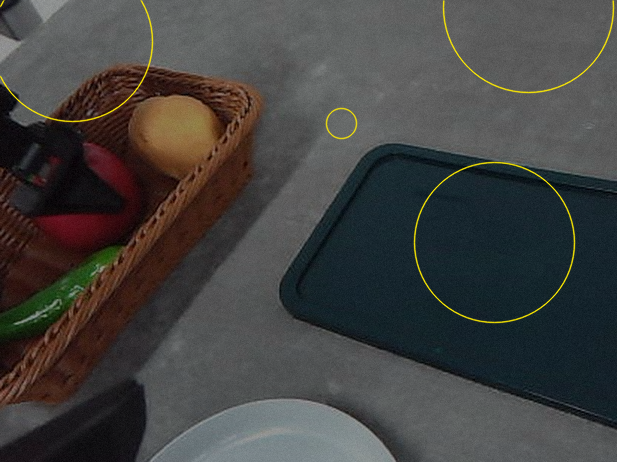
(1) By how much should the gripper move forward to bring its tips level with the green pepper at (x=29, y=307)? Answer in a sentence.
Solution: The forward offset of the green pepper at (x=29, y=307) from the gripper's fingertips along the gripper's pointing direction is 31.6 cm.
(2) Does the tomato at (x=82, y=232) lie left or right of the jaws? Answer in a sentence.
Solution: To bring the tool in line with the tomato at (x=82, y=232), nudge it left.
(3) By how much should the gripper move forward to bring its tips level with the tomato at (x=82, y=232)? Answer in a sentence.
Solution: The forward distance from the fingertips along the approach axis to the tomato at (x=82, y=232) is 35.7 cm.
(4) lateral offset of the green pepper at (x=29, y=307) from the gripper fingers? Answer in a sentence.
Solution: In the left-right direction, the green pepper at (x=29, y=307) is displaced from the claw by 25.1 cm to the left.
